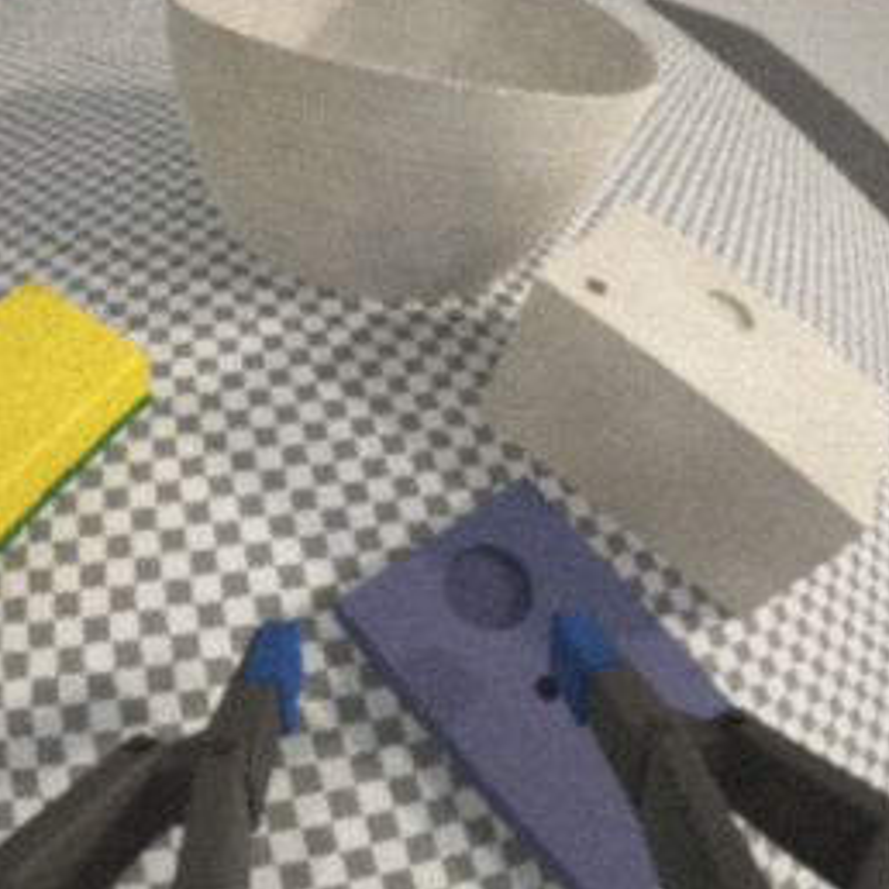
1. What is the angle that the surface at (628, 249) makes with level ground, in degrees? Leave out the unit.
0
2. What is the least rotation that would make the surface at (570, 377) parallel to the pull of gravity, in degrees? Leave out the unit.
0
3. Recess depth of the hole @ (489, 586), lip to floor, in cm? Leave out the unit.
0.6
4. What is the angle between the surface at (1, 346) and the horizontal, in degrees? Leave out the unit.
0
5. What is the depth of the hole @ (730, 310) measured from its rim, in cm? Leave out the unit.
0.4
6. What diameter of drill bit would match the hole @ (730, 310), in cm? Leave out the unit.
2.2
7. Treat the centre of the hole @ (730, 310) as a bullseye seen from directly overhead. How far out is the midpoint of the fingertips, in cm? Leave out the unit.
15.0
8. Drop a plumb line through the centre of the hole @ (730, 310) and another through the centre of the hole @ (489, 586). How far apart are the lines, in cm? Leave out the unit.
11.3
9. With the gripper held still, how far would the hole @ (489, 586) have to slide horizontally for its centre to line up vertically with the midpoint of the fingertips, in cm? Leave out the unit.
3.7
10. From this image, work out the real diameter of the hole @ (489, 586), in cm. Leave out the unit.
2.9
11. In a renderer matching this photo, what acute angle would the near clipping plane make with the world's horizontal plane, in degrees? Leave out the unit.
38
